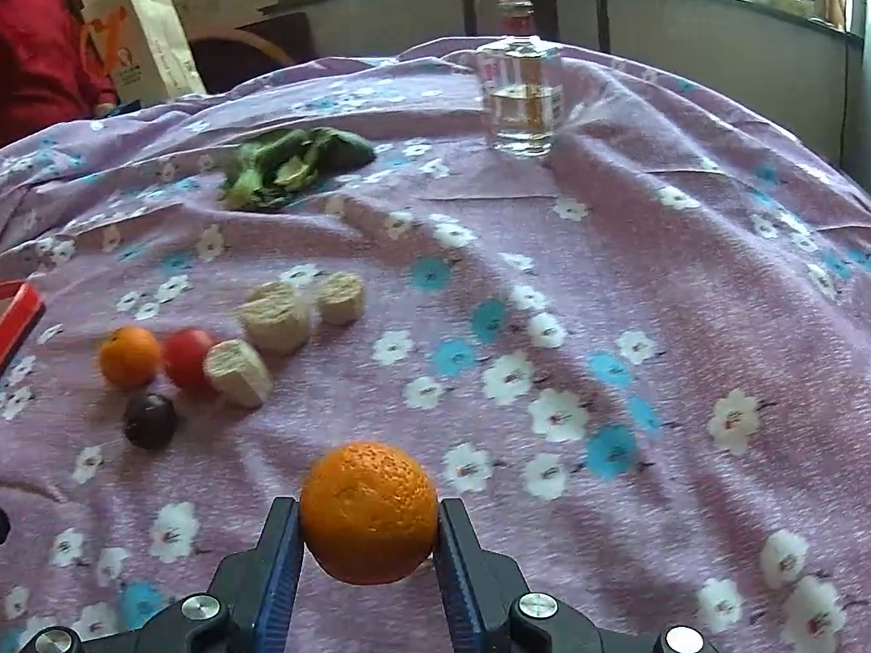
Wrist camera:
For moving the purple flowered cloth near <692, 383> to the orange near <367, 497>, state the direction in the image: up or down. down
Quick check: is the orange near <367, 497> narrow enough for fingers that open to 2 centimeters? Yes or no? no
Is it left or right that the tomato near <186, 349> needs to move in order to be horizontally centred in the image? right
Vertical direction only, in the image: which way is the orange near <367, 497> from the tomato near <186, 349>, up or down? down
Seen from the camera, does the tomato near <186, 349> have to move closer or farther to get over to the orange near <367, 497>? closer
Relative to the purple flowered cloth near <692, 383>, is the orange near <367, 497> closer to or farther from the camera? closer
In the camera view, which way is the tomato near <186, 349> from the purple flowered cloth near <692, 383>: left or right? left
